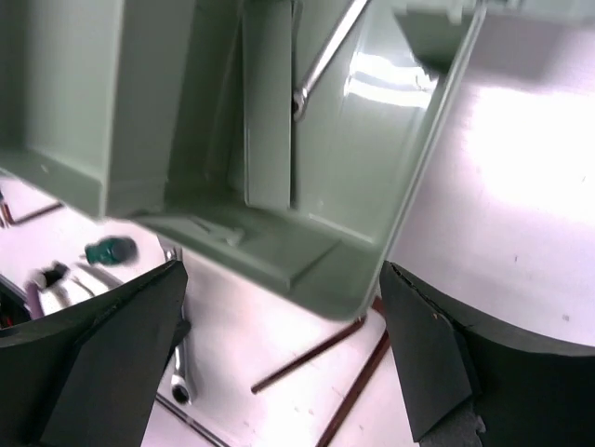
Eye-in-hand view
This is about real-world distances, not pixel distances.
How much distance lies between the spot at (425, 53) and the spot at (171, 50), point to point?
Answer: 15.7 cm.
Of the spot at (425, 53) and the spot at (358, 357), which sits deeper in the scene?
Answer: The spot at (358, 357).
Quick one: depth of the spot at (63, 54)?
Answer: 22.8 cm.
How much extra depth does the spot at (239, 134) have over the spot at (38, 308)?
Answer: 7.7 cm.
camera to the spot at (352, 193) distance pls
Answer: 29.6 cm.
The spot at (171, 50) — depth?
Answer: 19.1 cm.
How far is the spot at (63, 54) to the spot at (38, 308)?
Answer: 17.0 cm.
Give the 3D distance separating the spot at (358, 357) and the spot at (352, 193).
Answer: 14.7 cm.
